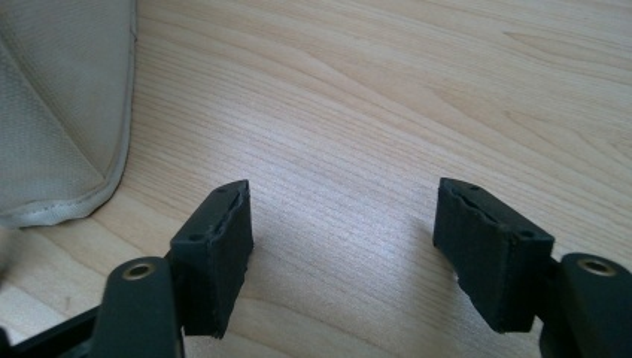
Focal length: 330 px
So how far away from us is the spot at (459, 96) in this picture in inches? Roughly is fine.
Roughly 6 inches.
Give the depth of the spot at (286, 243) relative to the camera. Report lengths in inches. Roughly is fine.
Roughly 4 inches.
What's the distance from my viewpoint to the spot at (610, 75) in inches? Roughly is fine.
Roughly 6 inches.
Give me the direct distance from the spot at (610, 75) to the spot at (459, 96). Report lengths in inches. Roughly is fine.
Roughly 3 inches.
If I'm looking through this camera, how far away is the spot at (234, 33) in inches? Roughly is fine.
Roughly 6 inches.
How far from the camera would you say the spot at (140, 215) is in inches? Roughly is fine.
Roughly 4 inches.
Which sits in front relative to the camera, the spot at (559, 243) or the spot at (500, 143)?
The spot at (559, 243).
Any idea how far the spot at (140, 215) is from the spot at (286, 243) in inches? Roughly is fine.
Roughly 2 inches.
